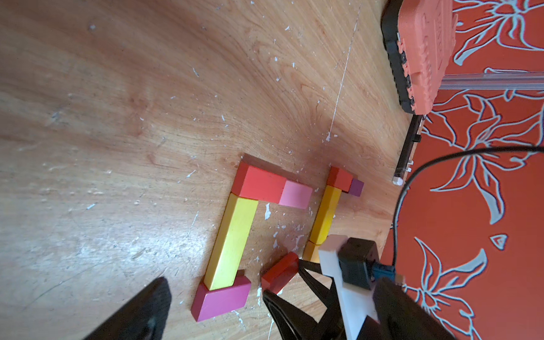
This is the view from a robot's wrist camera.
[request] how far the red-orange block at (340,179) from the magenta block at (222,298)
Give it in millimeters.
[reply] roughly 230 millimetres
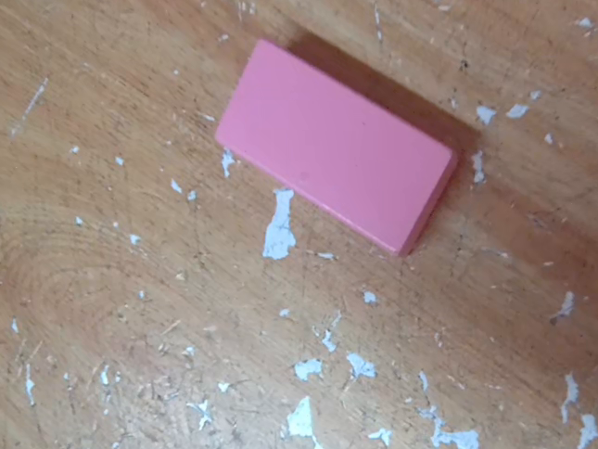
[request] how far the surface at (539,26) from the surface at (166,385)
Give it in millimeters.
[reply] roughly 144 millimetres
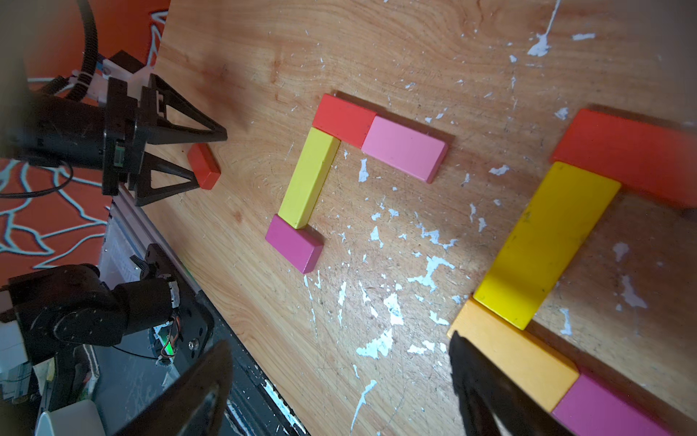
[request] how far the wooden table at (376,45) from the surface at (183,104)
Give it in millimeters.
[reply] roughly 212 millimetres
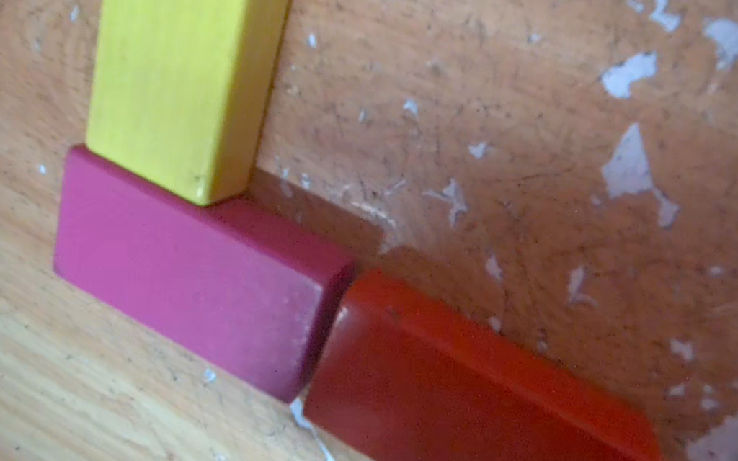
[request] how far the magenta block at (191,287) from the red block at (476,428)
Give it in millimeters.
[reply] roughly 60 millimetres
